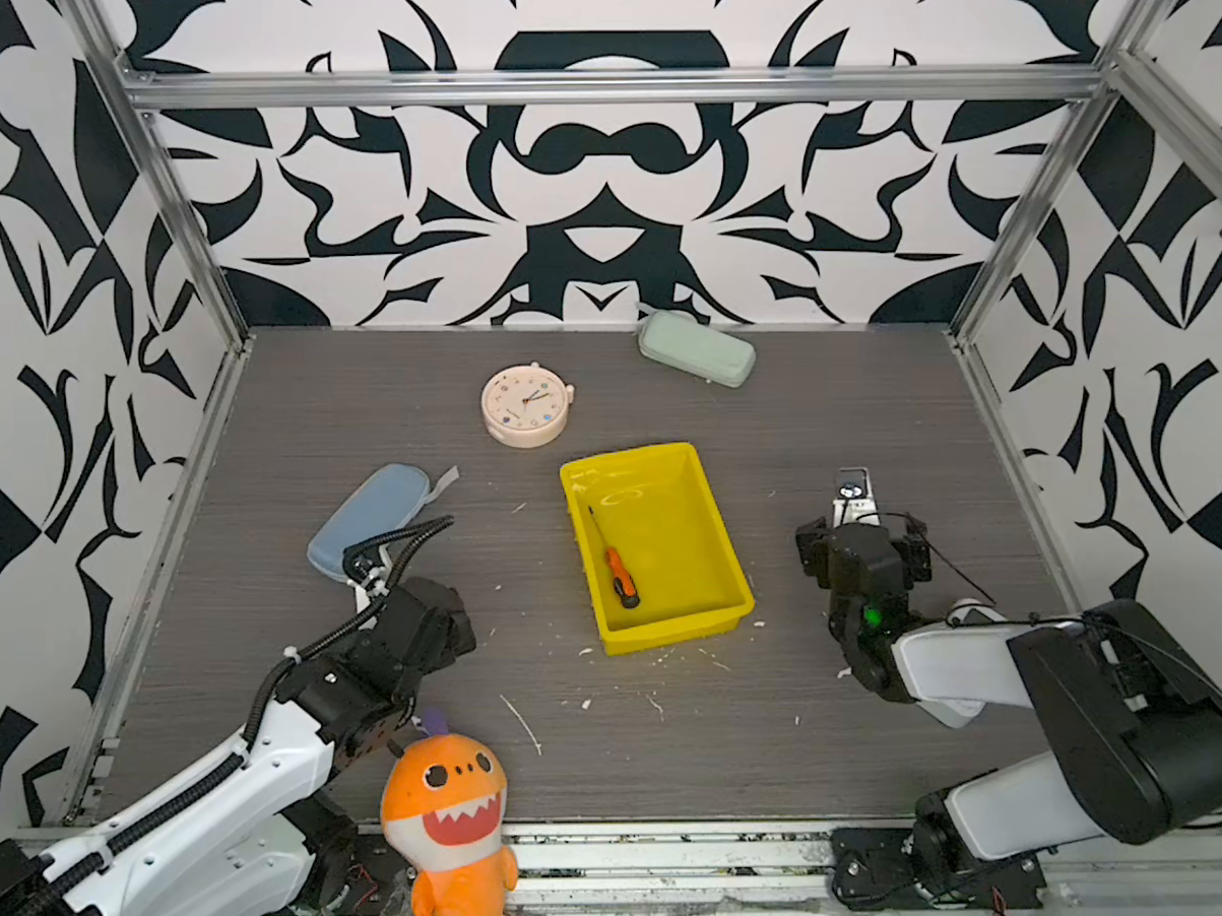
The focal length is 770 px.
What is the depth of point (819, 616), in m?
0.933
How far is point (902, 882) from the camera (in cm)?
74.1
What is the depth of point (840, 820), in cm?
79.0
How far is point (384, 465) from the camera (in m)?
1.040
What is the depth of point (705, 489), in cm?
96.2
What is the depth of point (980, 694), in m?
0.589
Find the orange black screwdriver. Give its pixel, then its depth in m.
(628, 592), 0.924 m
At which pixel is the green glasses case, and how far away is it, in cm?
(729, 360), 116.4 cm
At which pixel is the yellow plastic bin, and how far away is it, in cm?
(658, 509), 100.4 cm
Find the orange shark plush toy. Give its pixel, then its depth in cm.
(443, 796), 72.2 cm
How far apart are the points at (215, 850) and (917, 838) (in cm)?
57.7
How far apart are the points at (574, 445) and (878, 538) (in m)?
0.472
